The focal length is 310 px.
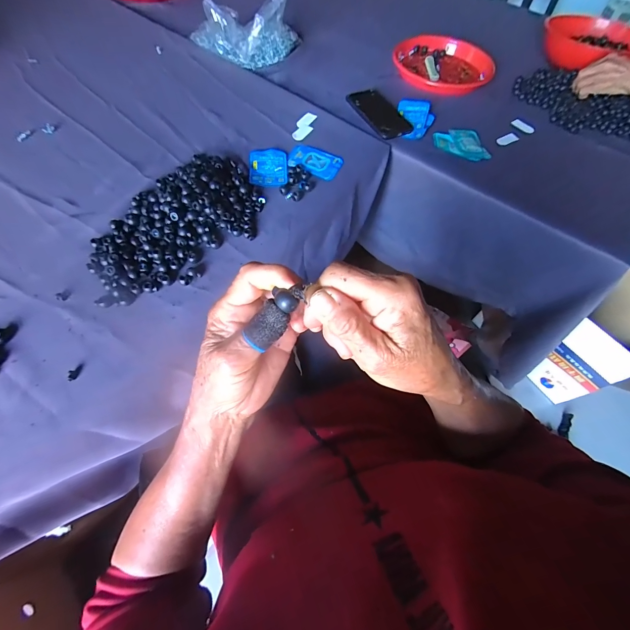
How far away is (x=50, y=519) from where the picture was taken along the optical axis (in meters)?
0.392

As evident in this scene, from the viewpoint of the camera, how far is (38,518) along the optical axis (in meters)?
0.381

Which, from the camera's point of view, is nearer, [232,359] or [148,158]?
[232,359]

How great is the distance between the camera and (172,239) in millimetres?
472

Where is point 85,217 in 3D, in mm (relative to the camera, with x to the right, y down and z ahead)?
(-356, -150, 512)

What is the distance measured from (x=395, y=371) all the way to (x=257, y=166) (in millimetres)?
514

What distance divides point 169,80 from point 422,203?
59.7 centimetres

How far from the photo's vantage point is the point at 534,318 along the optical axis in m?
0.665

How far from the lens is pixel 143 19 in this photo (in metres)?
0.836

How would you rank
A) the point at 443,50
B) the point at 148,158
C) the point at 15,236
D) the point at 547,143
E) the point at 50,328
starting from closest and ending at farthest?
the point at 50,328
the point at 15,236
the point at 148,158
the point at 547,143
the point at 443,50

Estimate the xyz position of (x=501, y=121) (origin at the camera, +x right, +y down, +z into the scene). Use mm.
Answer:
(421, -432, 713)

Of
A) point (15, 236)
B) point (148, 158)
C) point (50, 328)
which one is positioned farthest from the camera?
point (148, 158)

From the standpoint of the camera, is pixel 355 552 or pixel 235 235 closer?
pixel 355 552

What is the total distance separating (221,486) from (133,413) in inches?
8.43

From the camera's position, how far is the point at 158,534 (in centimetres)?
24.0

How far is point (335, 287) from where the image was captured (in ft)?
0.624

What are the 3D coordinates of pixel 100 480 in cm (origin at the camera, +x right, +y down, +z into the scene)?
(-30.4, 23.7, 45.0)

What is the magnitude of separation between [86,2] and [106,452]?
110.0 centimetres

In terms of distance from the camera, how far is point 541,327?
650 mm

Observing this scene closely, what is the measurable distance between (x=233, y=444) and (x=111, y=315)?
0.946 feet

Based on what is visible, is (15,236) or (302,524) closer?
(302,524)

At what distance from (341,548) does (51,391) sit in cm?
37.3

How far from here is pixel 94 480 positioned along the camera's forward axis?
1.454 feet
